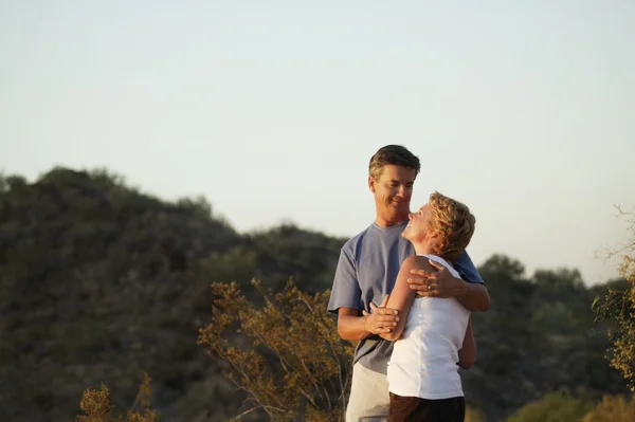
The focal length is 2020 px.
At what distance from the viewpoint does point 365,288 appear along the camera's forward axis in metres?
8.98

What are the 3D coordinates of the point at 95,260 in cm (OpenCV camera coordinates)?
(-555, 124, 5056)

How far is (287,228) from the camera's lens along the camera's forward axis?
59.5 metres

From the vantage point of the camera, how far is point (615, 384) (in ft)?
146

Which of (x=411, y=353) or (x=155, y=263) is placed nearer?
(x=411, y=353)

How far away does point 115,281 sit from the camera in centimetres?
4912

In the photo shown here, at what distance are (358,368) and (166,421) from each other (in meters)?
27.5

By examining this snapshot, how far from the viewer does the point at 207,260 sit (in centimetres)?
4894

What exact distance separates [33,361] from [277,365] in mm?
6005

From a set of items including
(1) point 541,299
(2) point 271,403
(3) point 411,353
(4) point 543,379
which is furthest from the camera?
(1) point 541,299

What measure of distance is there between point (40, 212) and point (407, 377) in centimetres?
4620

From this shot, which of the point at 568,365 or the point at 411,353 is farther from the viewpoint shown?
the point at 568,365

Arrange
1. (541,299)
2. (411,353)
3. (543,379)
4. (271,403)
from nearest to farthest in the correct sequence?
(411,353) → (271,403) → (543,379) → (541,299)

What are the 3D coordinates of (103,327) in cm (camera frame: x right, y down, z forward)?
(-470, 255, 4431)

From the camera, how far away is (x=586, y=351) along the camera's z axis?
47031mm

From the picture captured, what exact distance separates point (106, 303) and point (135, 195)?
1028 centimetres

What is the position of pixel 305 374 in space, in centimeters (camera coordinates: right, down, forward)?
(-11, 146, 1805)

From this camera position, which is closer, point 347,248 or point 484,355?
point 347,248

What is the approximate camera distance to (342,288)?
30.0 ft

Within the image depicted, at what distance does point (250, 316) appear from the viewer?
18281 millimetres

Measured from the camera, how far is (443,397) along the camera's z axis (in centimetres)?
801

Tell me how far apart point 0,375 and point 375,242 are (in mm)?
32187

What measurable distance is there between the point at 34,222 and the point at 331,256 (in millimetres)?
8132
